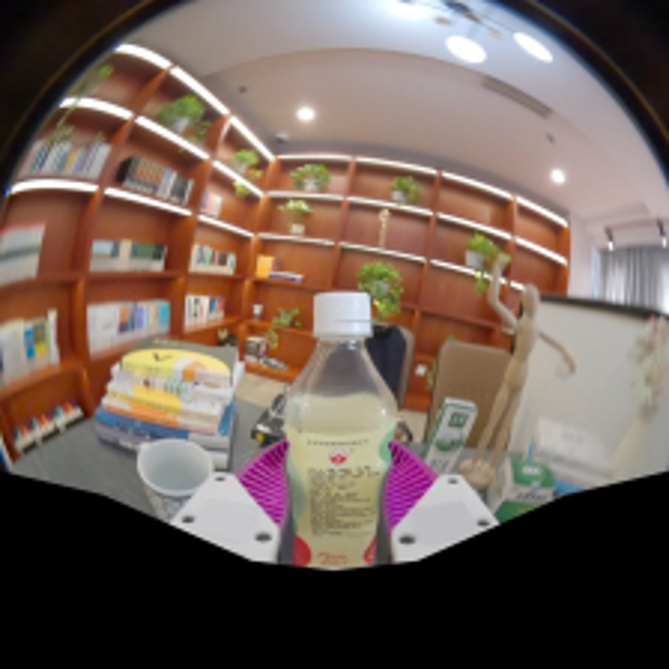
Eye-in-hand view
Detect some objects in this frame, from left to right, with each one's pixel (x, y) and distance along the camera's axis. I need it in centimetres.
- book: [147, 431]; 28.2 cm
- book: [156, 356]; 36.1 cm
- white cup: [171, 473]; 20.3 cm
- green potted plant: [246, 159]; 176.4 cm
- green potted plant: [285, 318]; 247.0 cm
- green potted plant: [300, 210]; 218.0 cm
- green potted plant: [312, 177]; 208.0 cm
- wooden bookshelf: [312, 222]; 233.3 cm
- green potted plant: [380, 282]; 205.3 cm
- green potted plant: [404, 189]; 196.0 cm
- green and white box: [455, 419]; 34.1 cm
- brown chair: [464, 371]; 93.4 cm
- green potted plant: [482, 252]; 189.1 cm
- wooden mannequin figure: [485, 476]; 33.3 cm
- green and white box: [518, 485]; 23.2 cm

